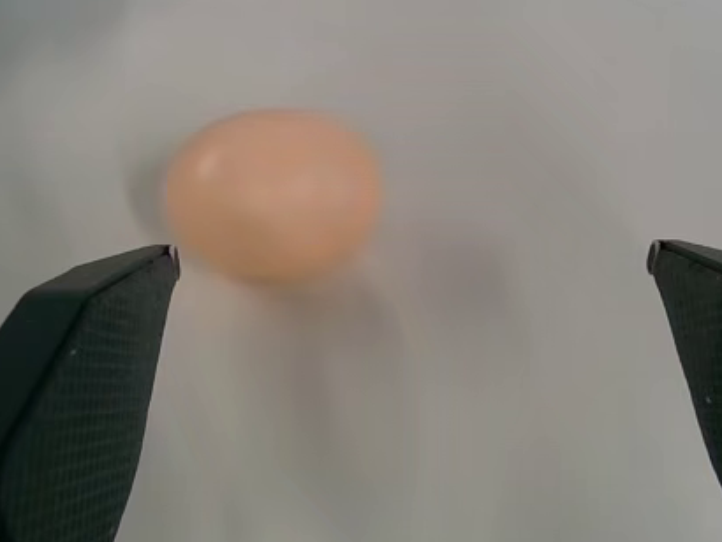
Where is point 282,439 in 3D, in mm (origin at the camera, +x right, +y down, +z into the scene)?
(-16, 33, 142)

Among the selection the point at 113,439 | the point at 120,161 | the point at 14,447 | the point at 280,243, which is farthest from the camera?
the point at 120,161

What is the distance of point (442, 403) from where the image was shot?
15.0cm

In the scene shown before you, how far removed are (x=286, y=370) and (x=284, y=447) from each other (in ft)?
0.06

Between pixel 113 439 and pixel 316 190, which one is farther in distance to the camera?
pixel 316 190

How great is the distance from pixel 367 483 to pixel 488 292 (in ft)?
0.18

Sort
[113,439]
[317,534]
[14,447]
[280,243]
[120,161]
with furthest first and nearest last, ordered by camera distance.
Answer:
[120,161]
[280,243]
[317,534]
[113,439]
[14,447]

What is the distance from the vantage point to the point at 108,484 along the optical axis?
3.11 inches

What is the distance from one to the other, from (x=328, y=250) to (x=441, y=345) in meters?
0.03

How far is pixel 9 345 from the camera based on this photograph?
0.224 ft

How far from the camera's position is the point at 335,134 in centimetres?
16.3

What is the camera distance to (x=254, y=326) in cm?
15.9

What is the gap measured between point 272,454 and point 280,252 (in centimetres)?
4.4

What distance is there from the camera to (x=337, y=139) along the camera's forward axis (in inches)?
6.34

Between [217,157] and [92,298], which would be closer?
[92,298]

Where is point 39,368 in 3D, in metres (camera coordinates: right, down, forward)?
(-0.030, 0.009, 0.066)

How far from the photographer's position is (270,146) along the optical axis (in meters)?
0.15

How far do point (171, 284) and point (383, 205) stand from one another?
0.09 metres

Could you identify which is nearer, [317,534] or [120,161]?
[317,534]

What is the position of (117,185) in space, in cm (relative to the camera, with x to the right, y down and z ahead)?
(-6.3, -2.2, 18.1)

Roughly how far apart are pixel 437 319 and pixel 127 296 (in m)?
0.09

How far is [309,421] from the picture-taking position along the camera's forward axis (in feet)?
0.48

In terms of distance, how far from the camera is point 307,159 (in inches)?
6.06
